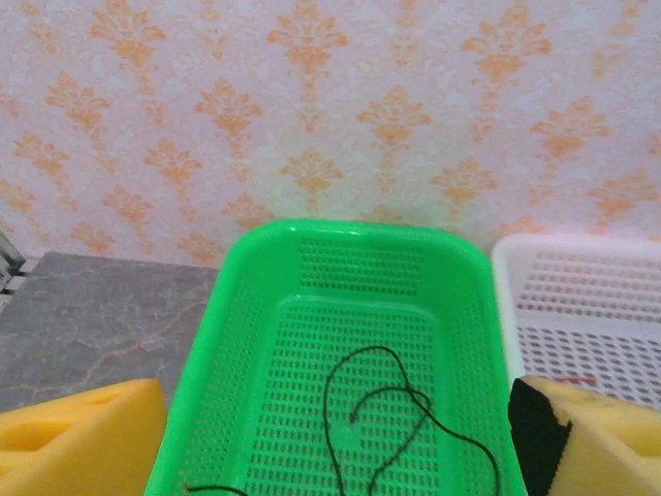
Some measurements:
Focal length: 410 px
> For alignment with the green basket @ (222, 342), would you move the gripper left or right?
left
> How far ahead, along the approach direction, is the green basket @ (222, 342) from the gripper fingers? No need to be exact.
9 inches
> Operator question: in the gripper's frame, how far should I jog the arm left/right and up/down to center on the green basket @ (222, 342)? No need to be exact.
4 inches left, then 6 inches down
